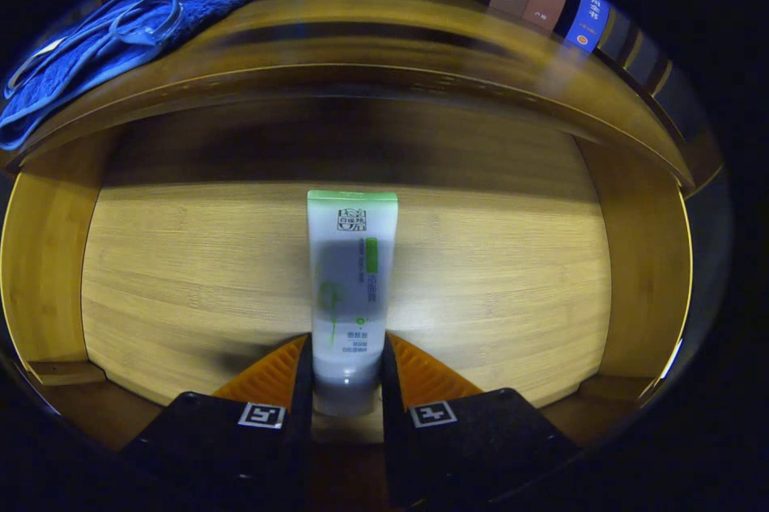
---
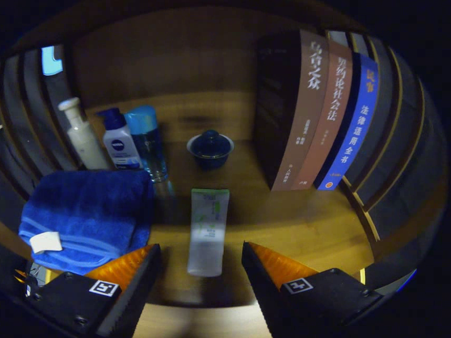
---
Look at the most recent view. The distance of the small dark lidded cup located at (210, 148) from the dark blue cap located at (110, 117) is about 165 mm.
